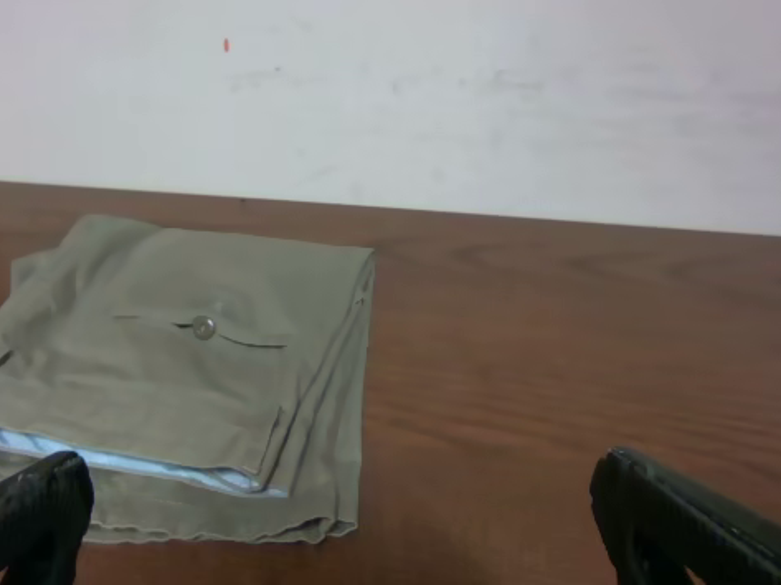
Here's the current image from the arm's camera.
Question: how much further forward from the jaw tips to the small metal button
Measure in meters. Leave out the unit.
Answer: 0.247

Question: What side-to-side motion aligns the claw with the small metal button? Measure in meters.
Answer: 0.097 left

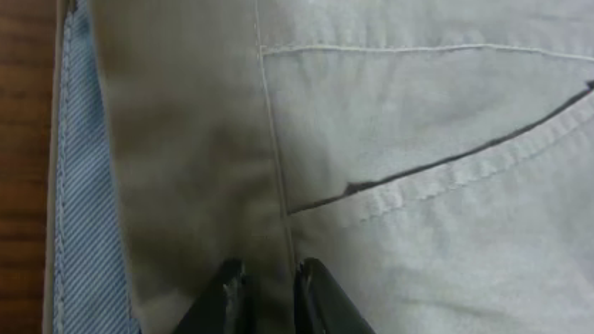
Question: how much further forward from the jaw tips to the fabric at (418,112)
Measure in meters. Leave out the unit.
Answer: 0.056

Question: What side-to-side motion aligns the claw with the fabric at (418,112)? Measure in meters.
Answer: 0.045 right

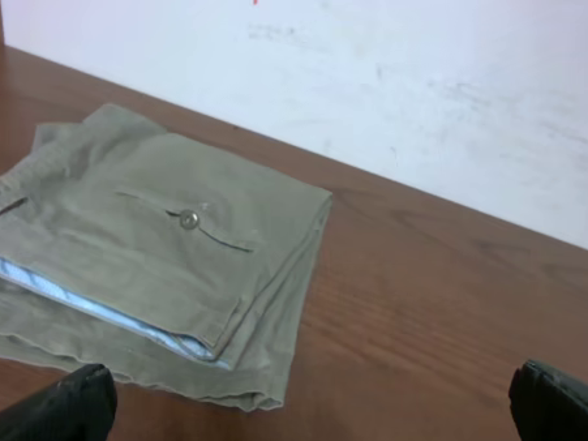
Question: how much further forward from the jaw tips to the small metal button
Measure in meters. Leave out the unit.
Answer: 0.249

Question: What side-to-side motion aligns the claw with the small metal button? Measure in meters.
Answer: 0.104 left

